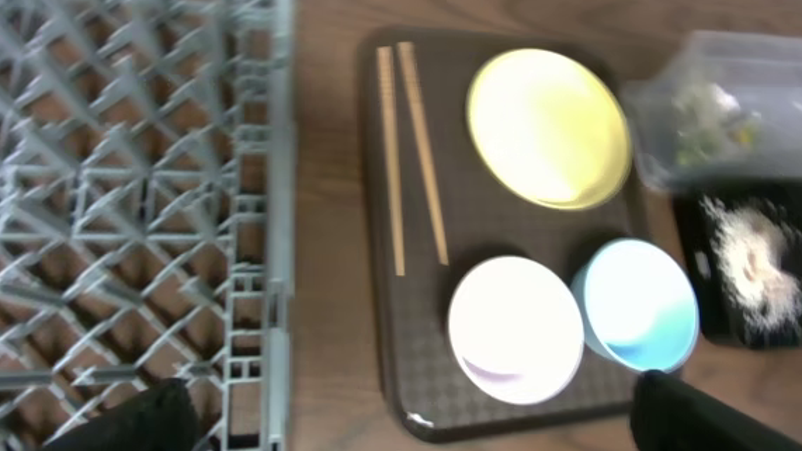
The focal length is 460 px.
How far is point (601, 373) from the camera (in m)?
0.443
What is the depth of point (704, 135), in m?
0.442
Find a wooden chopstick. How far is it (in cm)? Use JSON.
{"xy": [406, 48], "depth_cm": 47.8}
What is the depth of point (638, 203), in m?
0.501
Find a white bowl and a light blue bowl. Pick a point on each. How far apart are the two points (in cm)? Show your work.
White bowl: at (516, 321), depth ≈ 42.5 cm
Light blue bowl: at (631, 287), depth ≈ 45.8 cm
Difference across the image ≈ 12.8 cm
Depth difference = 45.8 - 42.5 = 3.3 cm
Straight-line distance = sqrt(difference across the image^2 + depth difference^2) = sqrt(12.8^2 + 3.3^2) = 13.2 cm
